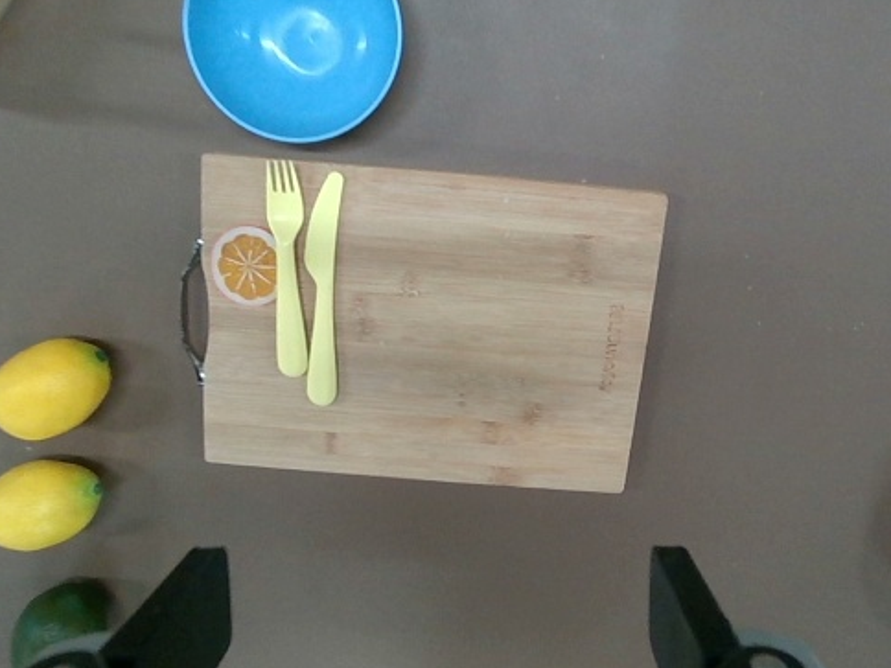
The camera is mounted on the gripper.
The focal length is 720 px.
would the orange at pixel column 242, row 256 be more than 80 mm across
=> No
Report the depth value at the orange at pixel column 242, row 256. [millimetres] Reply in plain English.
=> I'd estimate 510 mm.
